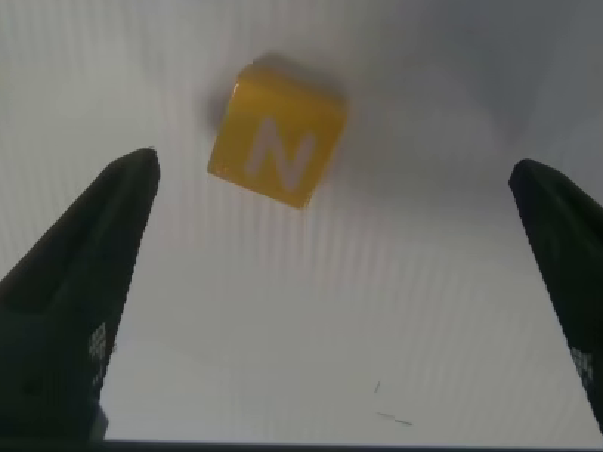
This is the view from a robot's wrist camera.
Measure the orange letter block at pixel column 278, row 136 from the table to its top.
0.6 in
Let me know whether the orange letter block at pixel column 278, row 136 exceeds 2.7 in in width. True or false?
false
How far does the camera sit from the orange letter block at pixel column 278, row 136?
4.8 in
